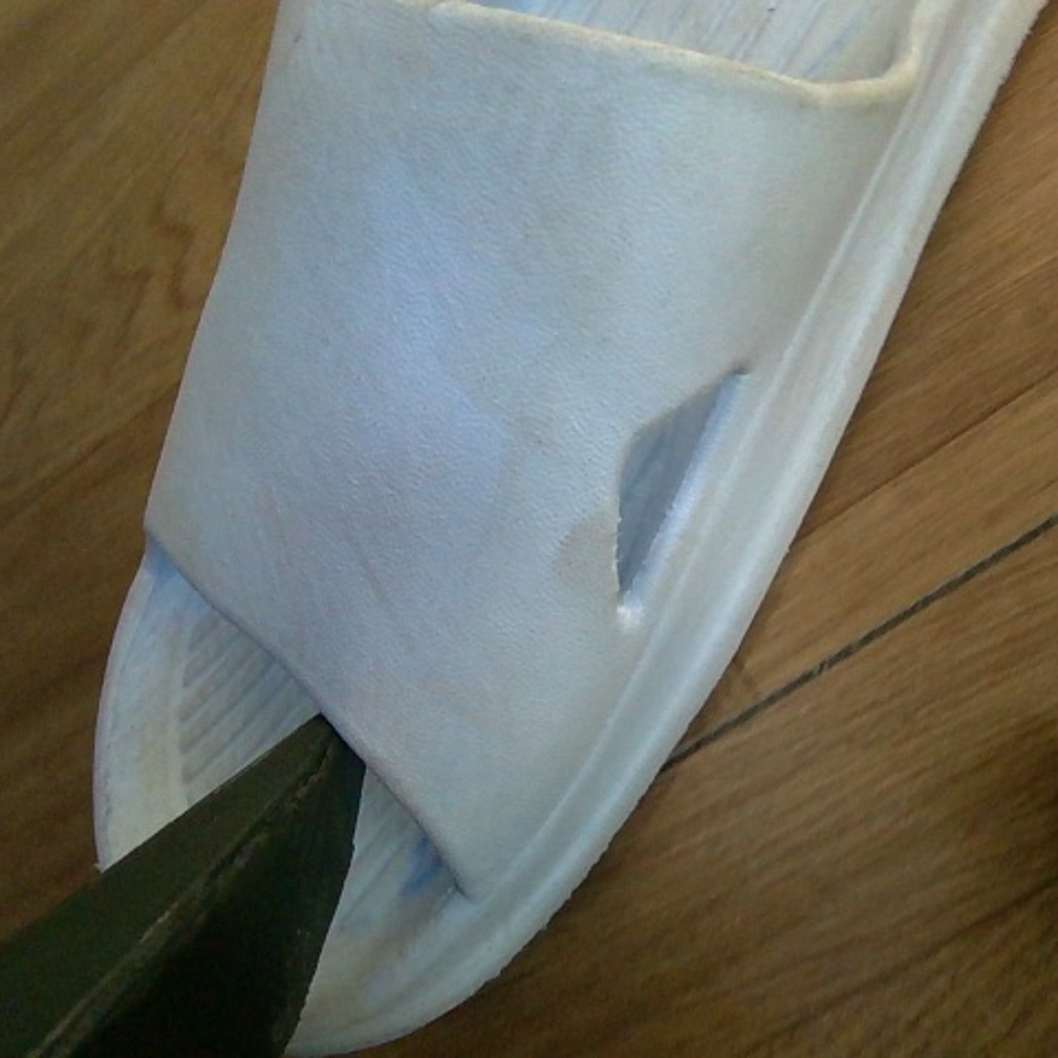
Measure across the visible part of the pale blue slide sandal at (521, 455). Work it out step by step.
Actual span ≈ 7.7 cm
Endpoints: (205, 308), (774, 574)
Span in pixels = √((774 - 205)² + (574 - 308)²) = 628 px
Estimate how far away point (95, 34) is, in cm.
23.6
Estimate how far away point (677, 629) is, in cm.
10.8
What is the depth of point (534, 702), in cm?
10.0
